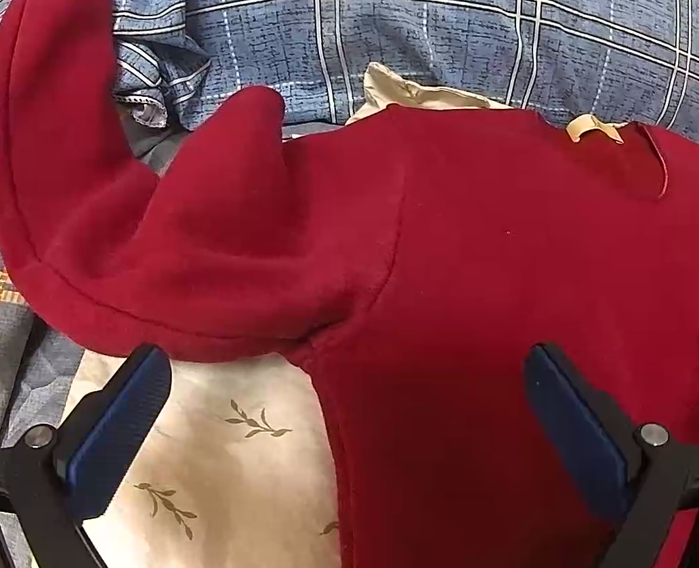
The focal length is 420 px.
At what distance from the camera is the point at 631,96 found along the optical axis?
24.8cm

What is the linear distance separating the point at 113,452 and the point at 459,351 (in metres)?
0.11

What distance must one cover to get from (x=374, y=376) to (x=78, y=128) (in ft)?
0.70

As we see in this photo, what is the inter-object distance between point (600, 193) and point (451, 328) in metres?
0.14

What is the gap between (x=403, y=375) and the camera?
0.447 ft

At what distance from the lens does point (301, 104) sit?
284 millimetres

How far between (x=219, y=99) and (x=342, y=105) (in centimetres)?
9.6

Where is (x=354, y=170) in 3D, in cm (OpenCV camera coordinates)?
(0.3, -5.7, 20.4)

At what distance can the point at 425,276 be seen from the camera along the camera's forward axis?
159mm

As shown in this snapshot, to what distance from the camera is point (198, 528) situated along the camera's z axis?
11.4 cm

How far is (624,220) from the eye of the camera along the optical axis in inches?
7.47

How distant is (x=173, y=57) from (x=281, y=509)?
0.29 m

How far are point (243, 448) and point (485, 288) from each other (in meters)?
0.11

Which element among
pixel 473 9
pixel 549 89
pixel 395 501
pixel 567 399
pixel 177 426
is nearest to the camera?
pixel 567 399

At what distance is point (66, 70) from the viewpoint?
0.19 meters

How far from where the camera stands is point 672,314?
0.15 meters

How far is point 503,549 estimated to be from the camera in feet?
0.33

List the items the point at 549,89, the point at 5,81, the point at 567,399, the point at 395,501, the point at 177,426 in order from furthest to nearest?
the point at 549,89 → the point at 5,81 → the point at 177,426 → the point at 395,501 → the point at 567,399

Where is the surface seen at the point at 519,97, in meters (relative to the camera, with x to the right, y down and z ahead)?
(0.128, -0.135, 0.268)

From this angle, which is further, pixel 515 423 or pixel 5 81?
pixel 5 81

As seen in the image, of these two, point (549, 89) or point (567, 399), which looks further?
point (549, 89)

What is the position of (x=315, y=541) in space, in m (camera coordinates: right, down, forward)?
(-0.010, 0.081, 0.112)

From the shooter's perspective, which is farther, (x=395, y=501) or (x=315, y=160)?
(x=315, y=160)
